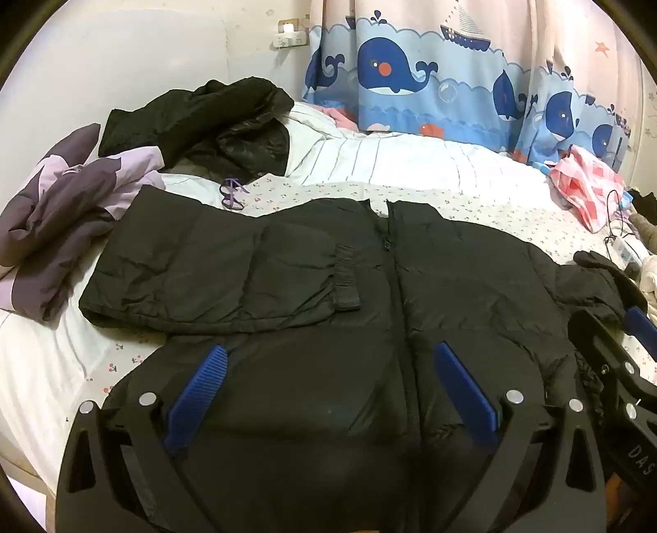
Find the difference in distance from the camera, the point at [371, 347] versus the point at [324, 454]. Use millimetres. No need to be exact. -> roughly 69 millimetres
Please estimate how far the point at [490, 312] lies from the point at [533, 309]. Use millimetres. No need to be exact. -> roughly 63 millimetres
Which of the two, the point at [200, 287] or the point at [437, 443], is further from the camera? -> the point at [200, 287]
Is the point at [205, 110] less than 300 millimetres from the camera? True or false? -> false
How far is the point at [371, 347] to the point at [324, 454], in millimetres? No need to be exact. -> roughly 92 millimetres
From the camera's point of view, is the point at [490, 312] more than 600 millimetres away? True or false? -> false
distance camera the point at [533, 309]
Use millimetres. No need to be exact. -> roughly 218 millimetres
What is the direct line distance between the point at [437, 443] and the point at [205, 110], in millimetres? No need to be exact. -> roughly 672 millimetres
